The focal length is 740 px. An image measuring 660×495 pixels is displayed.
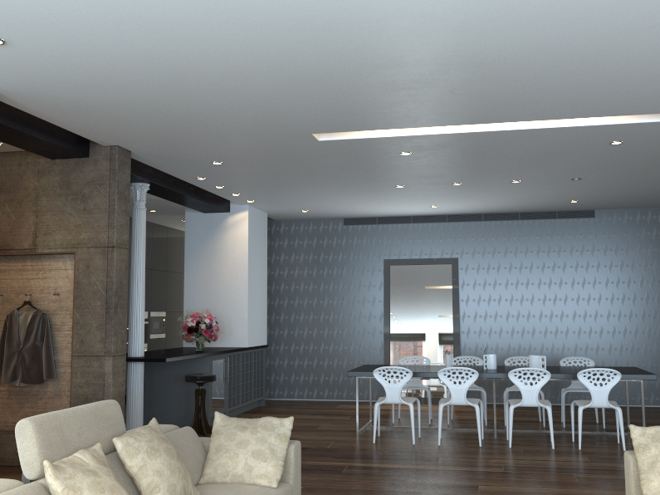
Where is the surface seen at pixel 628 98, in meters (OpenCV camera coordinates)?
(2.25, -1.12, 5.52)

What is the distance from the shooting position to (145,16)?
3.97m

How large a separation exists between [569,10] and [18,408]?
19.6ft

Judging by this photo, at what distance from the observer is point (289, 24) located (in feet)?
13.4

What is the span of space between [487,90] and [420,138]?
1482mm

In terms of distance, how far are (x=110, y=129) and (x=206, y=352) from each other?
11.8ft

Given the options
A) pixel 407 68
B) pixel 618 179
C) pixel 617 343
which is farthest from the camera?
pixel 617 343

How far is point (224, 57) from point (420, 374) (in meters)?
4.97

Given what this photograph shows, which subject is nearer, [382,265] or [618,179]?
[618,179]

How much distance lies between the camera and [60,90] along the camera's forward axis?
5279 millimetres

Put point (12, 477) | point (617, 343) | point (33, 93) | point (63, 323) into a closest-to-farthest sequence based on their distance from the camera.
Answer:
point (33, 93) < point (12, 477) < point (63, 323) < point (617, 343)

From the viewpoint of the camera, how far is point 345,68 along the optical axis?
482cm

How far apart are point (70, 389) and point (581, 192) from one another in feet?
22.2

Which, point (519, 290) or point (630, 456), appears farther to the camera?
point (519, 290)

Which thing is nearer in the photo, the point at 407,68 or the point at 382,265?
the point at 407,68

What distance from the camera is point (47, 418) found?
3338mm

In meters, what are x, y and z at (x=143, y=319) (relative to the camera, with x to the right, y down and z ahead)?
(-2.10, 0.81, 8.30)

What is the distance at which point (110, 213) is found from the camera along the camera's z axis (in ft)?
22.7

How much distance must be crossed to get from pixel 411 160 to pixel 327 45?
3.45m

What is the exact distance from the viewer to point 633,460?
416 cm

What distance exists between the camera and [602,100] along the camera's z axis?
558 cm

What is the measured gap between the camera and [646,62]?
186 inches

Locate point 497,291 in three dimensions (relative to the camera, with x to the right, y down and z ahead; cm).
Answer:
(265, 69, 1164)
